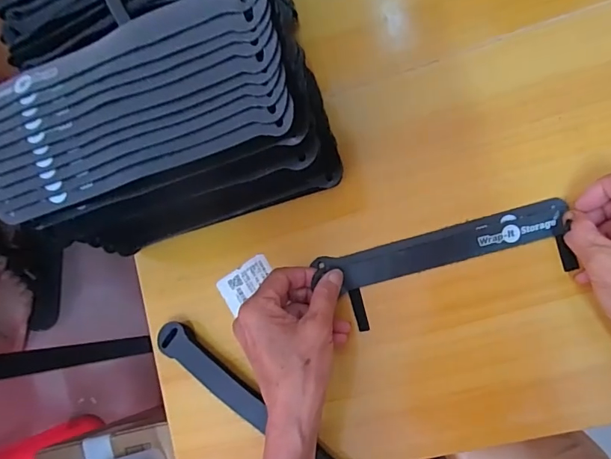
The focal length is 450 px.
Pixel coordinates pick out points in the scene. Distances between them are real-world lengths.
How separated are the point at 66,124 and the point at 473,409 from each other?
33.1 cm

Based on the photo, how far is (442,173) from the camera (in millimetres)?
349

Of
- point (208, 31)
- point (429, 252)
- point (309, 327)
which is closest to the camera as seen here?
point (208, 31)

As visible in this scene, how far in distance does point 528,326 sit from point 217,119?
25.3 centimetres

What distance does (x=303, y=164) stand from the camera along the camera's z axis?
0.290 m

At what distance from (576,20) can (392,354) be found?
28.6 cm

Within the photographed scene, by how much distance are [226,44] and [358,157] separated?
0.467ft

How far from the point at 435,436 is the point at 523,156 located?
8.78 inches

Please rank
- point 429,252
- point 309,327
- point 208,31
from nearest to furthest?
point 208,31 < point 309,327 < point 429,252

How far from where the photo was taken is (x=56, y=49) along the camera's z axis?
356 millimetres

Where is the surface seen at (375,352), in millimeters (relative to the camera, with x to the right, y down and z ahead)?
(56, 98, 337)

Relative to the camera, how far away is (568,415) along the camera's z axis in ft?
0.948

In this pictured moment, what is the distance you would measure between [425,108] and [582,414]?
0.858ft

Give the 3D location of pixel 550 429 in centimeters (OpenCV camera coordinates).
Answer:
(18.1, 14.7, 29.2)

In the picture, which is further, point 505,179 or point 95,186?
point 505,179

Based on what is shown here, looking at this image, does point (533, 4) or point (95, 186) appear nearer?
point (95, 186)

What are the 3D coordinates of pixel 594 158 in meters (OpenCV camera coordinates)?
(0.213, -0.051, 0.310)

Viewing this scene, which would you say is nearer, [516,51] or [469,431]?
[469,431]

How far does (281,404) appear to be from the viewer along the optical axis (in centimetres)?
28.4

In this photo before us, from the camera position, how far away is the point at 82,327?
111.5 cm

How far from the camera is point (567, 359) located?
293mm

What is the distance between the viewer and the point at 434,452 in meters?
0.311

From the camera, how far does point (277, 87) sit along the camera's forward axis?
261 millimetres
